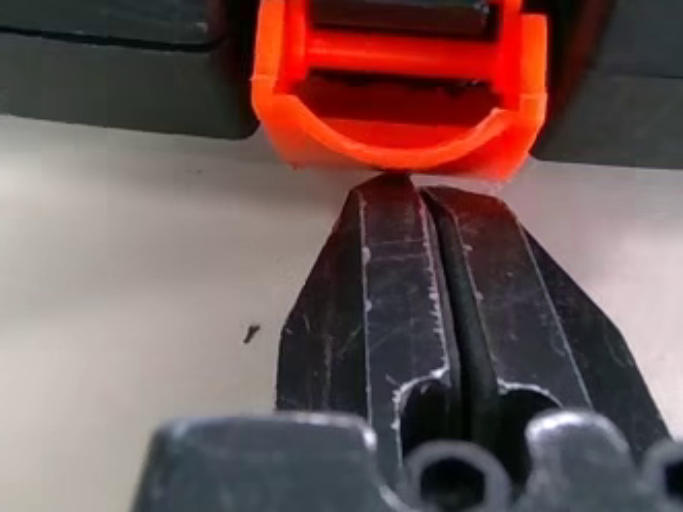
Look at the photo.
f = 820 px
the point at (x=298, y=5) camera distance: 0.071 meters
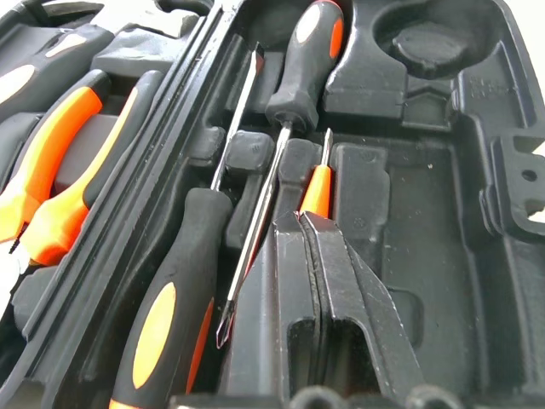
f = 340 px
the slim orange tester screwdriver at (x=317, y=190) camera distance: 0.123 meters
